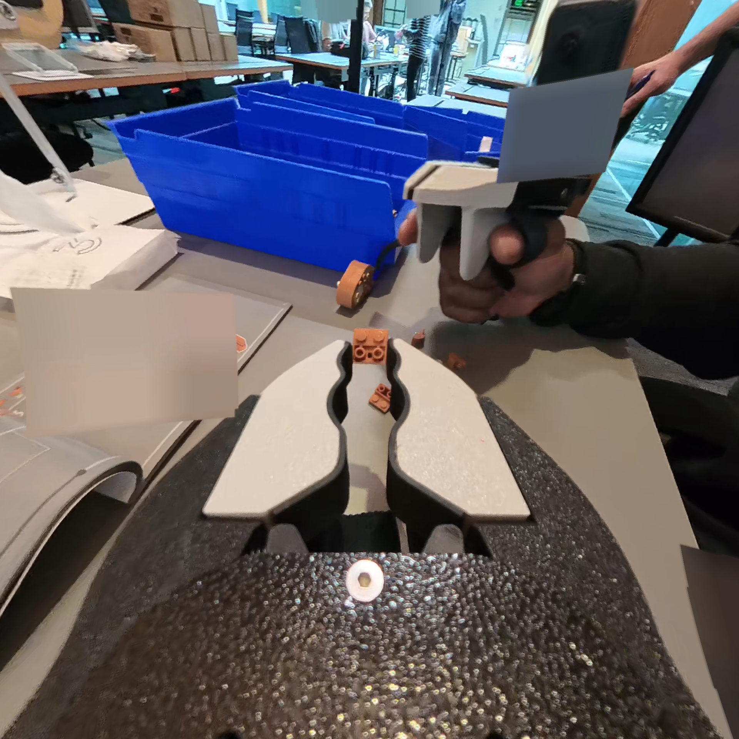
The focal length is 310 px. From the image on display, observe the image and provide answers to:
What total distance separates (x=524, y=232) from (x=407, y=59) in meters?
6.39

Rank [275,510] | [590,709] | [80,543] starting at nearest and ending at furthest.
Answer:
[590,709] < [275,510] < [80,543]

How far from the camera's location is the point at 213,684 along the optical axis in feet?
0.13

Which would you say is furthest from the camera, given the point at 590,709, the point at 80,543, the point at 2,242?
the point at 2,242

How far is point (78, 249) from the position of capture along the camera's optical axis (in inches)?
10.82

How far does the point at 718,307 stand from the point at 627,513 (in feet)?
0.67

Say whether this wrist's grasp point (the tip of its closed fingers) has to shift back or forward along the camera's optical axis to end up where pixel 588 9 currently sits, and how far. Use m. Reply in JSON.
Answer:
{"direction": "forward", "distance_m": 0.029}

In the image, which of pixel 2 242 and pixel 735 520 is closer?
pixel 735 520

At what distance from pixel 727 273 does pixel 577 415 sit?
0.572 feet

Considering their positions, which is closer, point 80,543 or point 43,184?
point 80,543

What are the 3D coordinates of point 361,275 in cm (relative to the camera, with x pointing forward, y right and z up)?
(28.6, -0.7, 8.7)

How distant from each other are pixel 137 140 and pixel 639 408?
0.51 metres

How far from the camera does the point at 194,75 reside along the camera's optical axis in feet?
5.64

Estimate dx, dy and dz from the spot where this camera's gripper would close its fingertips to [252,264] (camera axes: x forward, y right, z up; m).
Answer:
(0.197, -0.128, 0.105)

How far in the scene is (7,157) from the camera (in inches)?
52.74

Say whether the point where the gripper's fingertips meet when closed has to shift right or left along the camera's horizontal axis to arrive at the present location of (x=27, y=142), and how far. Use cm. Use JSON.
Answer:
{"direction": "left", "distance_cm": 150.1}

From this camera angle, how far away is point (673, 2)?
1.01 meters

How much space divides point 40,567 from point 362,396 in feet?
0.62

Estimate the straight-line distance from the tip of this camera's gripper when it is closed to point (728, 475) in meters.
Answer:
0.27

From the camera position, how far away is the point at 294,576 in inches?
1.94

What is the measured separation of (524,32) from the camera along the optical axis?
15.559 ft

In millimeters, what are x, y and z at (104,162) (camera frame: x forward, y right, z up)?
(2564, -2195, 1714)

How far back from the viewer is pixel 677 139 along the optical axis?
0.66 meters

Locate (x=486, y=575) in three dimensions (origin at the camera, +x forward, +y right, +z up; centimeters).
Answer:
(5.0, 1.9, -3.3)

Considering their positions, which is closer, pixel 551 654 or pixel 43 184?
pixel 551 654

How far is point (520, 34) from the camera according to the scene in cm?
475.6

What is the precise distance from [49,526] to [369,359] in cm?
14.9
